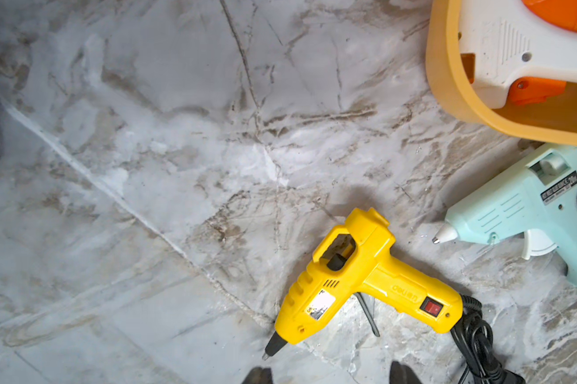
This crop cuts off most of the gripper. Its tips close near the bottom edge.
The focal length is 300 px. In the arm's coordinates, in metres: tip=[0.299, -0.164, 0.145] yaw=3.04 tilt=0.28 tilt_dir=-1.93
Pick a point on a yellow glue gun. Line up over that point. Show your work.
Yellow glue gun: pixel (354, 265)
Spot straight below the gripper: (320, 254)
Gap right in the picture ~ 0.022 m
Gap up in the picture ~ -0.004 m
Picture right, in the arm's axes = (cos(yaw), sin(yaw)) = (cos(3.04), sin(3.04)) = (-0.995, 0.101)
Picture up, in the arm's axes = (-sin(yaw), cos(yaw)) = (-0.101, -0.995)
Move = gap right * picture right + gap up * picture up = 0.022 * (-0.995, 0.101) + (-0.004) * (-0.101, -0.995) = (-0.021, 0.006) m
Goal = tip + move = (0.299, -0.164) + (-0.021, 0.006) = (0.278, -0.158) m
Length of the move = sqrt((-0.021)**2 + 0.006**2) = 0.022 m
Lined up to begin with (within 0.02 m)? 0.022 >= 0.02, so no
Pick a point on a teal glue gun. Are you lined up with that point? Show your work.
Teal glue gun: pixel (528, 200)
Spot straight below the gripper: (320, 254)
Gap right in the picture ~ 0.138 m
Gap up in the picture ~ 0.037 m
Picture right, in the arm's axes = (cos(yaw), sin(yaw)) = (cos(3.04), sin(3.04)) = (-0.995, 0.101)
Picture up, in the arm's axes = (-sin(yaw), cos(yaw)) = (-0.101, -0.995)
Move = gap right * picture right + gap up * picture up = 0.138 * (-0.995, 0.101) + 0.037 * (-0.101, -0.995) = (-0.141, -0.023) m
Goal = tip + move = (0.299, -0.164) + (-0.141, -0.023) = (0.158, -0.187) m
Length of the move = sqrt((-0.141)**2 + (-0.023)**2) = 0.143 m
Lined up (within 0.02 m)? 0.143 >= 0.02, so no
